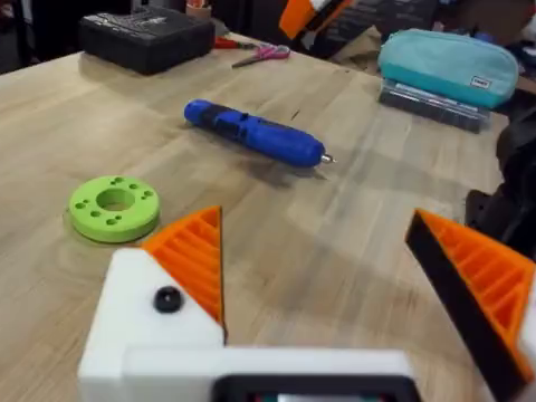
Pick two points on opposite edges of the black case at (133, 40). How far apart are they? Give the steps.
Real size ~ 26.4 cm
Endpoints: (80, 40), (213, 40)
Apparent size = 213 - 80 = 133 px
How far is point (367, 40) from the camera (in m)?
1.31
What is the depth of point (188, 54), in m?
0.80
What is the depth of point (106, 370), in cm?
10.8
